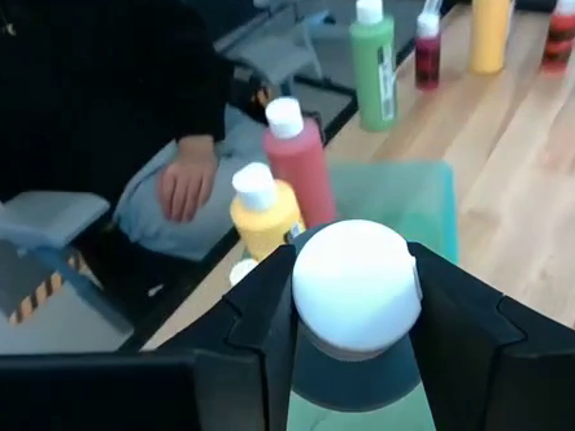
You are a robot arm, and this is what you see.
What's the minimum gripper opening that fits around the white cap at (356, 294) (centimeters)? I'd say 2.5 cm.
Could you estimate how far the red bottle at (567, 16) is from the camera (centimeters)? Approximately 50.9 cm.
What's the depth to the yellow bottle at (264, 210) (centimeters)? Maybe 29.8 cm.
